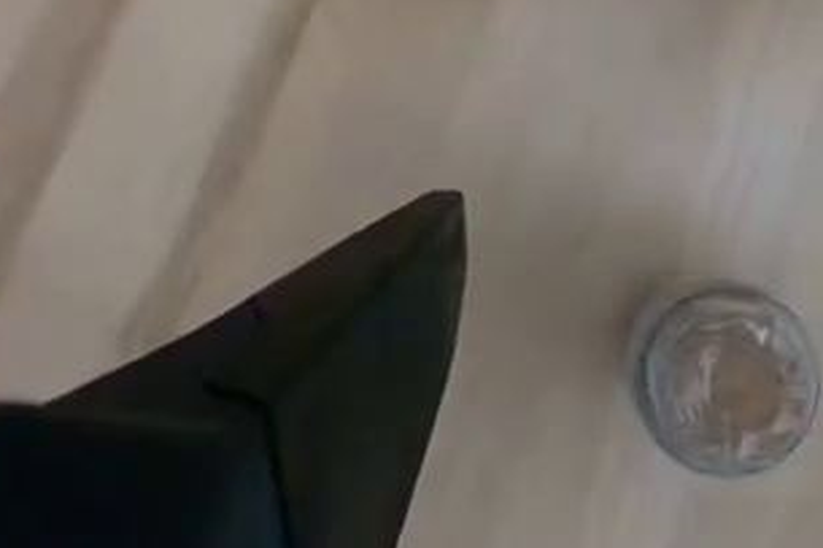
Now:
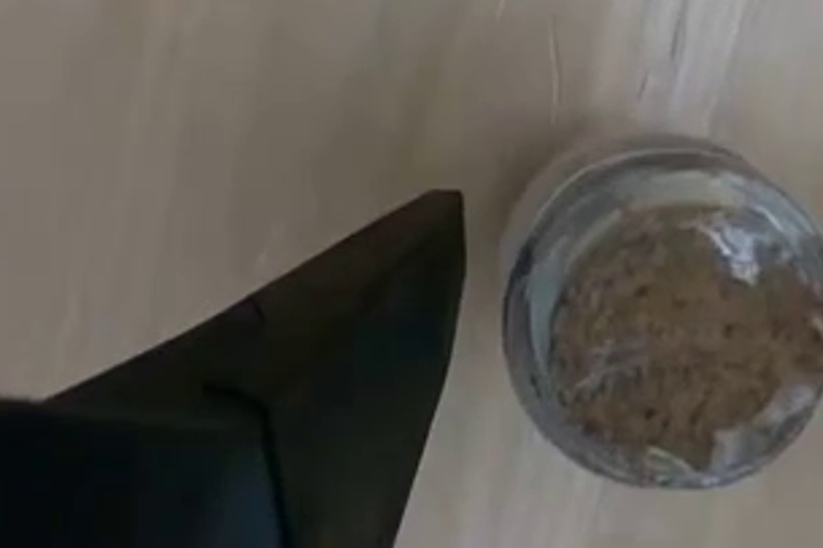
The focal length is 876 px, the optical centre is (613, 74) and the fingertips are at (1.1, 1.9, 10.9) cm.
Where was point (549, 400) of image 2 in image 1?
[659, 421]
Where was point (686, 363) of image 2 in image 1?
[731, 398]
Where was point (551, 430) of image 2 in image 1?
[658, 435]
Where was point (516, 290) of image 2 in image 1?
[640, 360]
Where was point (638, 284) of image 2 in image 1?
[707, 355]
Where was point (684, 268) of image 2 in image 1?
[732, 348]
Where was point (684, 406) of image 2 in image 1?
[728, 422]
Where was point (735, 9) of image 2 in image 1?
[776, 204]
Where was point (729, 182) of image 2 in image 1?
[761, 305]
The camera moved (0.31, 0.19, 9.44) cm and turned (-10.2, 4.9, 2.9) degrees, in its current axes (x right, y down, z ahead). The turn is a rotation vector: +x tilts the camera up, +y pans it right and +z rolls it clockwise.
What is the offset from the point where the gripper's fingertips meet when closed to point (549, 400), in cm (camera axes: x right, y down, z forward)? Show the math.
In image 1: (659, 421)
Lens distortion: small
Corrected for the turn = (659, 421) rotated by (10.2, -4.9, -2.9) degrees = (596, 250)
Disparity in y = 250 − 400 = -150 px
Pixels from centre = 250 − 74 = 176 px
Depth = (focal length × move down − pixels from centre × move ahead) / disparity = (876 × 0.19 − 176 × 9.44) / (-150) = (166.44 − 1661.44) / (-150) = -1495 / (-150) = 10.0 cm
Right of the camera = (x − centre x) × depth / focal length = (549 − 613) × 10.0 / 876 = -0.7 cm
Down from the camera = (y − centre y) × depth / focal length = (400 − 74) × 10.0 / 876 = 3.7 cm
From the fingertips = (right, down, depth) − fingertips = (-0.7, 3.7, 10.0) − (1.1, 1.9, 10.9) = (-1.8, 1.8, -0.9) cm
Between the fingers? maybe
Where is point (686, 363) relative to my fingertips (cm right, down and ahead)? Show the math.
In image 1: (731, 398)
Lens distortion: small
Corrected for the turn = (731, 398) rotated by (10.2, -4.9, -2.9) degrees = (663, 224)
Disparity in y = 224 − 363 = -139 px
Pixels from centre = 224 − 74 = 150 px
Depth = (focal length × move down − pixels from centre × move ahead) / disparity = (876 × 0.19 − 150 × 9.44) / (-139) = (166.44 − 1416) / (-139) = -1249.56 / (-139) = 9.0 cm
Right of the camera = (x − centre x) × depth / focal length = (686 − 613) × 9.0 / 876 = 0.8 cm
Down from the camera = (y − centre y) × depth / focal length = (363 − 74) × 9.0 / 876 = 3.0 cm
From the fingertips = (right, down, depth) − fingertips = (0.8, 3.0, 9.0) − (1.1, 1.9, 10.9) = (-0.3, 1.1, -1.9) cm
Between the fingers? yes
